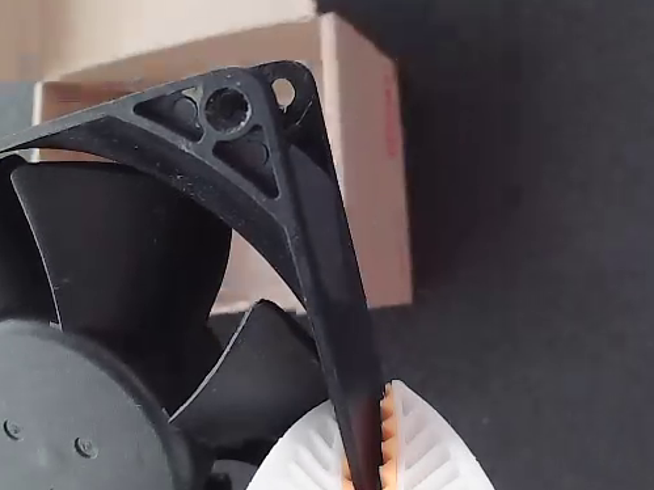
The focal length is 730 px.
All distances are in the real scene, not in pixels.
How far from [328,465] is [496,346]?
0.24 meters

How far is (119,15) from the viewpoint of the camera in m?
0.32

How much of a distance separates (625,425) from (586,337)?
0.05 meters

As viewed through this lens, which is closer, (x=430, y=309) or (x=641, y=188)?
(x=641, y=188)

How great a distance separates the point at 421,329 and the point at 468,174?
0.265ft

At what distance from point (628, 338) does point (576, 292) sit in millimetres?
35

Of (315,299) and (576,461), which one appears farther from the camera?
(576,461)

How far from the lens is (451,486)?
11.6 cm

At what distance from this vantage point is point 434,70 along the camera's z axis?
1.186 ft

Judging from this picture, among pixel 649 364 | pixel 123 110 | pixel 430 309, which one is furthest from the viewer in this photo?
pixel 430 309

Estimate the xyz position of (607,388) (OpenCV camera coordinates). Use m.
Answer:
(0.134, 0.068, 0.319)

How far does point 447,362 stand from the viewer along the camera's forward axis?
13.85 inches

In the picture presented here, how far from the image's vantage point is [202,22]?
30.7cm

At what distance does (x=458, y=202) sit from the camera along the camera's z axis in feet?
1.16

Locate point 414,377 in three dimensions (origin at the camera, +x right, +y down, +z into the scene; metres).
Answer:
(0.044, 0.067, 0.358)

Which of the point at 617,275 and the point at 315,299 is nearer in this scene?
the point at 315,299

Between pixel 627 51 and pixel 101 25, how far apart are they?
26.3 centimetres

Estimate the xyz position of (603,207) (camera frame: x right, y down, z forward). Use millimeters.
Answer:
(132, -19, 325)

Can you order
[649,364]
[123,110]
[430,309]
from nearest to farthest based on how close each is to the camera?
[123,110] < [649,364] < [430,309]

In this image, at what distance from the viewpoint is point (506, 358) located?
1.116 ft

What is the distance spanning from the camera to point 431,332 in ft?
1.17

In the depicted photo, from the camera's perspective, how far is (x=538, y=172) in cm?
33.9

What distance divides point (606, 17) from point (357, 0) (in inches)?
5.38
